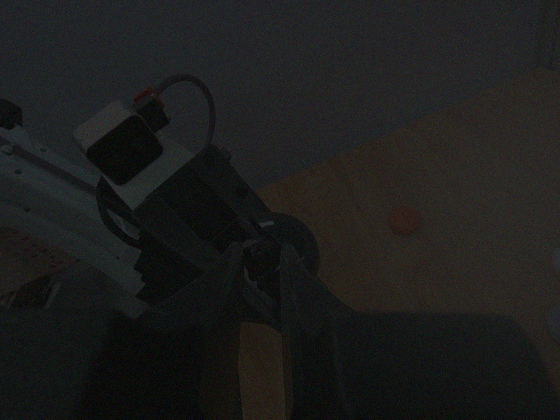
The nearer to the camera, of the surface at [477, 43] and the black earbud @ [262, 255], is the black earbud @ [262, 255].
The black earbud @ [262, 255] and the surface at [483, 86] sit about 775 millimeters from each other.
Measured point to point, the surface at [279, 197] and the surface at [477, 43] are 489 millimeters apart.
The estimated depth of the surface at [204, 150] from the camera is 224 millimeters.
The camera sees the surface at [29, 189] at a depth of 323 millimeters.
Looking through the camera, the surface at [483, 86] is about 715 millimeters away.
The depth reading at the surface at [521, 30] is 655 millimeters.
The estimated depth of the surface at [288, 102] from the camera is 661 millimeters.
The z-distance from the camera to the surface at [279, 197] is 686 millimeters.
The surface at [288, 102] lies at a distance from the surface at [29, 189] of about 465 millimeters.
